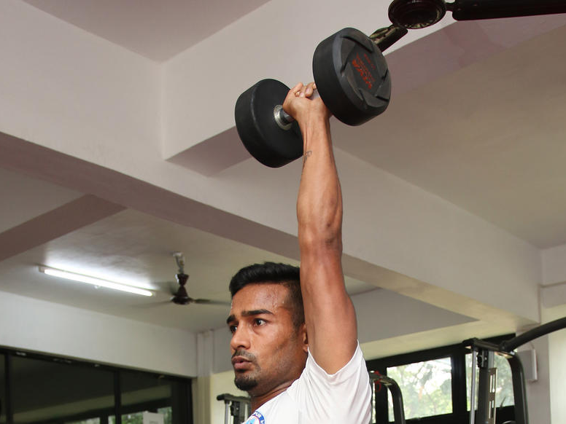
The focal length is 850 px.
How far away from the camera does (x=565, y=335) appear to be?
19.9 feet

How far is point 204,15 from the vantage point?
3.35m

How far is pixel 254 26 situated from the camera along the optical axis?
328cm

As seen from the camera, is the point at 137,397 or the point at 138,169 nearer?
the point at 138,169

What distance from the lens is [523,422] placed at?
4418 millimetres

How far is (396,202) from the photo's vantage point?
4.86 metres

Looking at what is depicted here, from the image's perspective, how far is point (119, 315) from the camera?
7.40m

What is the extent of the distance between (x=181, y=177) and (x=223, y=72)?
47cm

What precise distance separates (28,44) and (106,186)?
2.01 ft

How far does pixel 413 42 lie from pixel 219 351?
573 cm

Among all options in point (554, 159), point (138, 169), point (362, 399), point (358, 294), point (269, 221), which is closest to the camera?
point (362, 399)

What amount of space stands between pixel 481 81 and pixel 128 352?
4.62 meters

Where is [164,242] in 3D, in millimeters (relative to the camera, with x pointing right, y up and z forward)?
(-788, -202, 5697)

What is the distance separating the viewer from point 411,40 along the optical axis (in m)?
2.65

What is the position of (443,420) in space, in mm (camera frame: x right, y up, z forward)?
(1327, -1724, 6983)

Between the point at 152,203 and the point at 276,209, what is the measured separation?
0.67m

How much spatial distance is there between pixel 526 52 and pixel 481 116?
605 millimetres

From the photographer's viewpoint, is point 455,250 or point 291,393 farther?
point 455,250

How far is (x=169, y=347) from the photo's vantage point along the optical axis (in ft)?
25.9

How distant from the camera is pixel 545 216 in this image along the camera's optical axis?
5501mm

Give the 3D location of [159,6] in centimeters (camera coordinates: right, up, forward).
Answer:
(-47, 78, 327)

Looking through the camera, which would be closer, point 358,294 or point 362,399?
point 362,399

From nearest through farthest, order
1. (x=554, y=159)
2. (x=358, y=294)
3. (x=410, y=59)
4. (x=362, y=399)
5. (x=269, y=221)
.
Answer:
(x=362, y=399), (x=410, y=59), (x=269, y=221), (x=554, y=159), (x=358, y=294)
